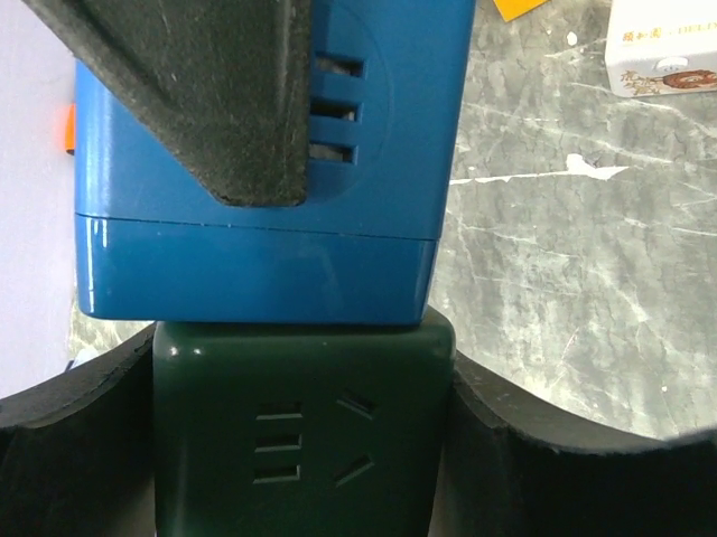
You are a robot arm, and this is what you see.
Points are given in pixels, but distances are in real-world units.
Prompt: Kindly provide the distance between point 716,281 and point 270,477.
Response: ~27.3 cm.

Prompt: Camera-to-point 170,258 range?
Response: ~8.1 cm.

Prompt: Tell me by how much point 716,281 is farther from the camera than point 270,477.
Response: ~17.7 cm.

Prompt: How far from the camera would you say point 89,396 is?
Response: ~8.0 cm.

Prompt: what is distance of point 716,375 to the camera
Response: ~26.6 cm.

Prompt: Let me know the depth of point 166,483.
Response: ~8.9 cm.

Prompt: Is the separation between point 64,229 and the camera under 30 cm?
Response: No.

